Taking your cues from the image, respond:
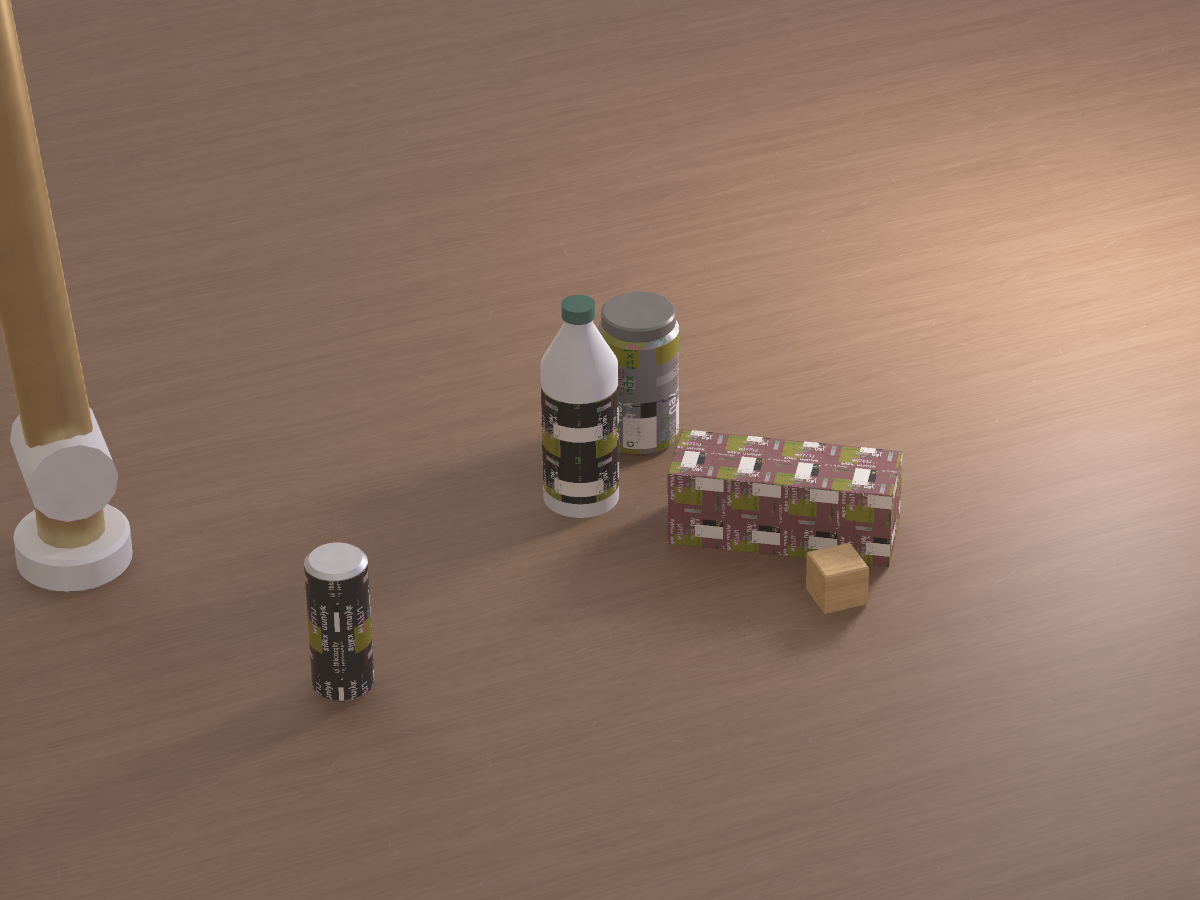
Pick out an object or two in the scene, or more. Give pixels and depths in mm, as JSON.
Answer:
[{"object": "jar", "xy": [644, 369], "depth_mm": 3426}, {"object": "can", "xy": [339, 621], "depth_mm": 3128}]

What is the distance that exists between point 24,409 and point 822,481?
700mm

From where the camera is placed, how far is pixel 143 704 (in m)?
3.181

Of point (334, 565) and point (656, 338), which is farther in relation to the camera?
point (656, 338)

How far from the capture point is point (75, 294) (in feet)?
12.254

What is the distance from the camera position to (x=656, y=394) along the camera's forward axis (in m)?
3.445

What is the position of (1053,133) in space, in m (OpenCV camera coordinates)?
(0.482, -0.336, 3.986)

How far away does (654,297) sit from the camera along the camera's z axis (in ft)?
11.322

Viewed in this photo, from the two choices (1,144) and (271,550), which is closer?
(1,144)

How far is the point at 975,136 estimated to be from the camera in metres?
3.983

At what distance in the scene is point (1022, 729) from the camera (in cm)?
314.0

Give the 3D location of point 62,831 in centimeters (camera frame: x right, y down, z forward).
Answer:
(-43.6, 31.0, 304.3)

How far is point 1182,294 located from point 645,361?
2.015 feet

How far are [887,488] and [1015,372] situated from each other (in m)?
0.348

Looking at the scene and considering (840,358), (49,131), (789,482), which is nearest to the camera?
(789,482)

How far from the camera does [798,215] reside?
3849 mm

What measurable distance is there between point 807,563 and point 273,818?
545 mm

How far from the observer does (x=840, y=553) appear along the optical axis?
328.2cm
